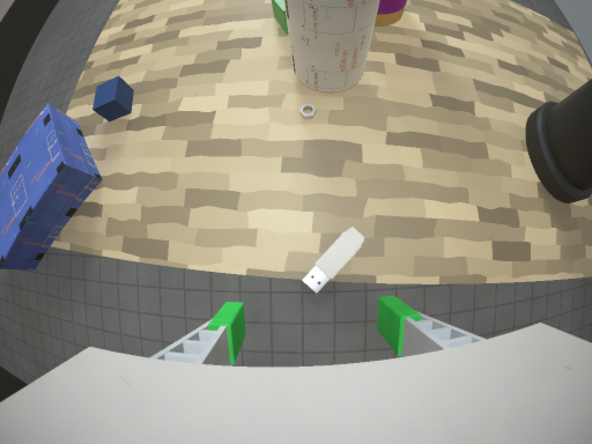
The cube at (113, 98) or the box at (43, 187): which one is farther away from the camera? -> cube
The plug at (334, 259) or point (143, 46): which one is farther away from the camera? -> point (143, 46)
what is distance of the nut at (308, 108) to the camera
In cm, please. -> 18.1
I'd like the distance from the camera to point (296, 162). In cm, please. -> 17.8
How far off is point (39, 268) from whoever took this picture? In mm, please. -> 184
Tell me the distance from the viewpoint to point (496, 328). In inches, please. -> 6.0
